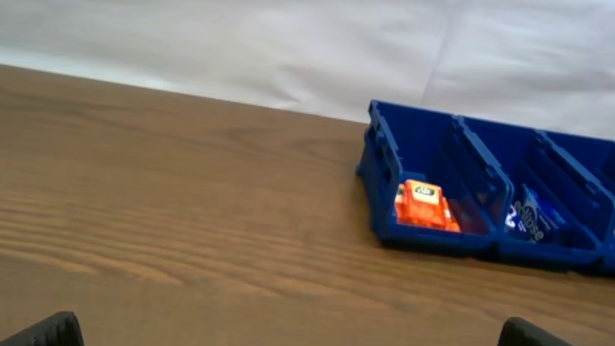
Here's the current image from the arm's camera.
Q: Which is nearest the camera out of the point at 609,296 and the point at 43,97?
(A) the point at 43,97
(B) the point at 609,296
A: B
Q: Is the point at 528,114 less than 28 centimetres out from the lens?
(A) Yes
(B) No
A: B
Q: Is the point at 339,100 farther from the camera than the point at 314,171, or is it the other way around?
(A) the point at 314,171
(B) the point at 339,100
A: B
Q: I need to know: is the point at 351,324 nearer the camera than the point at 406,133 is?
(A) No
(B) Yes
A: B
Q: need distance the point at 339,100 to the point at 406,133
(A) 14 centimetres
(B) 4 centimetres
(C) 2 centimetres
(D) 8 centimetres
A: A
Q: Between the point at 314,171 and the point at 351,324, what's the distance?
(A) 60 centimetres
(B) 42 centimetres
(C) 21 centimetres
(D) 30 centimetres
A: C
